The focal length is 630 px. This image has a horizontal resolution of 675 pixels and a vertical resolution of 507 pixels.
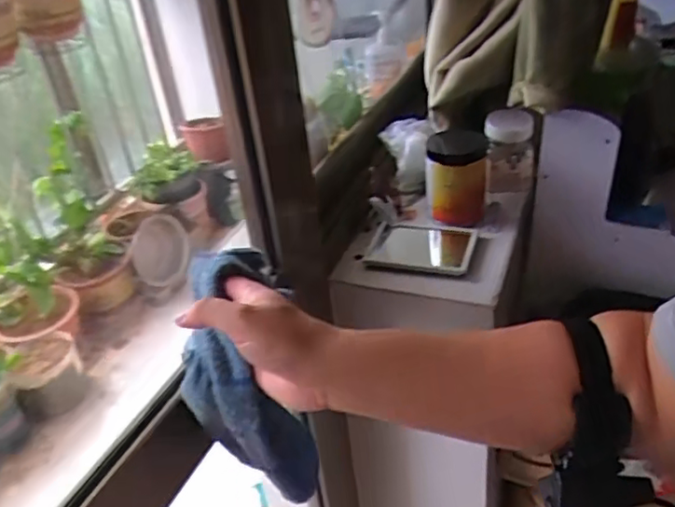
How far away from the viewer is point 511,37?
2.727 feet

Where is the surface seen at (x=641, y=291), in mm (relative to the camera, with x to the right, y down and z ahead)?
(426, 53, 882)

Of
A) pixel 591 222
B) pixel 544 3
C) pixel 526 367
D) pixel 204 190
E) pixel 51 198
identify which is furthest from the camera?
pixel 204 190

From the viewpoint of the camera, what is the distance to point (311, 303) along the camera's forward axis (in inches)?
31.73

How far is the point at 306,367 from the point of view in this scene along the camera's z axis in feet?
1.427

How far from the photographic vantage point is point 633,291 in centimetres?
88.6

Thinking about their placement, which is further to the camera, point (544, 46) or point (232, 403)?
point (544, 46)

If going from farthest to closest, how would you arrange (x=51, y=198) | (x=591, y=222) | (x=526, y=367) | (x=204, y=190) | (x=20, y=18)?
1. (x=204, y=190)
2. (x=51, y=198)
3. (x=20, y=18)
4. (x=591, y=222)
5. (x=526, y=367)

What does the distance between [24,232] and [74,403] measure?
0.638 metres

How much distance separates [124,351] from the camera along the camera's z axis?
2125 millimetres

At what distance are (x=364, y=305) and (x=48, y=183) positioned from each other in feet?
5.438

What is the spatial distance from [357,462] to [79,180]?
1612mm

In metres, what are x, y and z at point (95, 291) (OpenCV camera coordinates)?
(-0.819, 0.128, 2.132)

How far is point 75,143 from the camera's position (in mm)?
2278

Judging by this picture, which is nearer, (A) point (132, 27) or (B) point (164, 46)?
(A) point (132, 27)

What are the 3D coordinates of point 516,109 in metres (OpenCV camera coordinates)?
(0.244, -0.197, 0.860)

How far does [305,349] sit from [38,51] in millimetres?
1768

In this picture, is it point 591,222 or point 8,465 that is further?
point 8,465

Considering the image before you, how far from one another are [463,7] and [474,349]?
0.586 meters

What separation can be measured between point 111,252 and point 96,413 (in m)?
0.562

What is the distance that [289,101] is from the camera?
100.6cm

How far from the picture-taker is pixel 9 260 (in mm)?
2105

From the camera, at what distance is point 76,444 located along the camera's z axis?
73.10 inches
